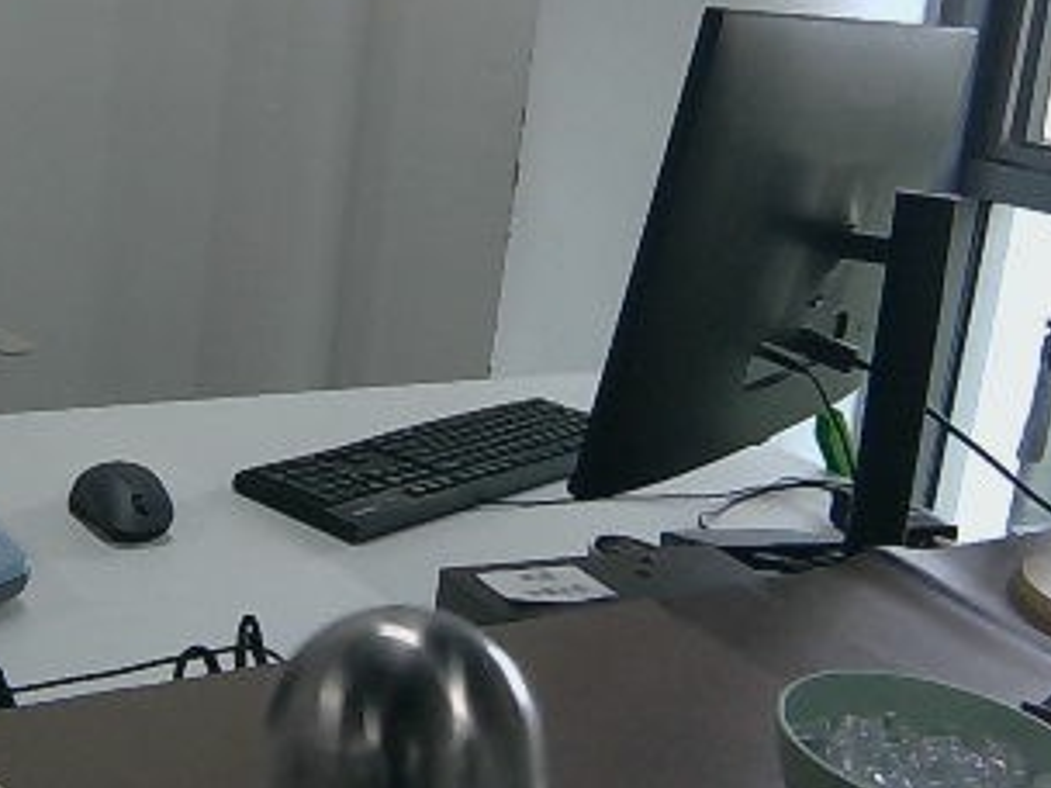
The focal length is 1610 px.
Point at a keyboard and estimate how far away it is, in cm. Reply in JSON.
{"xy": [375, 485], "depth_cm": 136.9}
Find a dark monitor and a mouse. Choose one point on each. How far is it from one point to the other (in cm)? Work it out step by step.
Dark monitor: pixel (783, 260), depth ≈ 112.7 cm
Mouse: pixel (122, 502), depth ≈ 124.8 cm
Gap in the image plane ≈ 51.1 cm
Depth gap = 124.8 − 112.7 = 12.1 cm
Straight-line distance = √(gap in the image plane² + depth gap²) = √(51.1² + 12.1²) = 52.5 cm
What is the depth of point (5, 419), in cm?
149.0
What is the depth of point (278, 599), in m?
1.165
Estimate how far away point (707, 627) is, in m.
0.930
